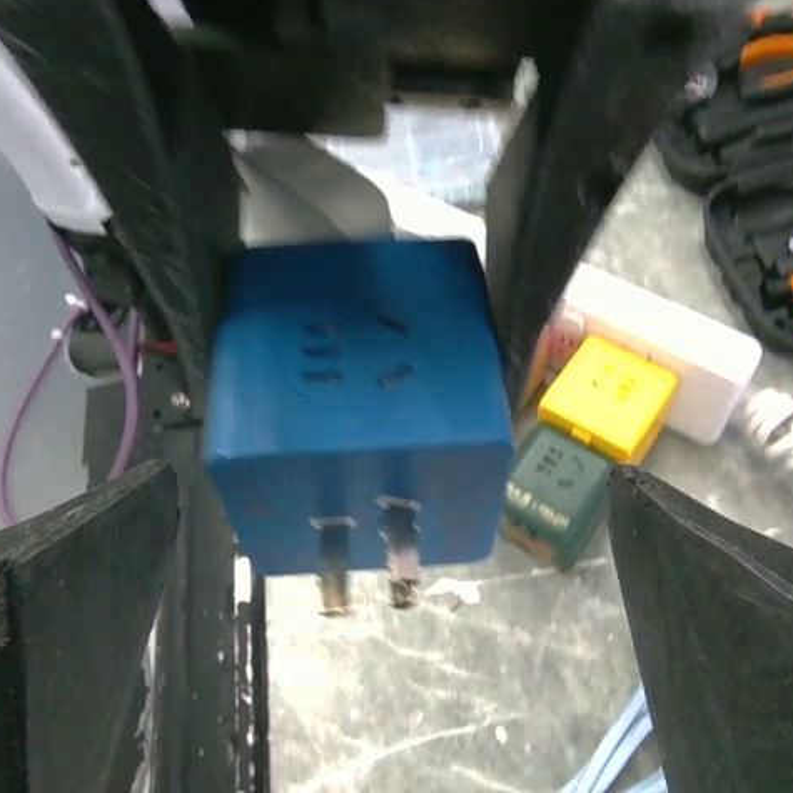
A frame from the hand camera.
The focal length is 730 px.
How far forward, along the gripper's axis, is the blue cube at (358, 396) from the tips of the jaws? ~0.009 metres.
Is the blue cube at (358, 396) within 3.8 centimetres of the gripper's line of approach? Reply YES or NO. YES.
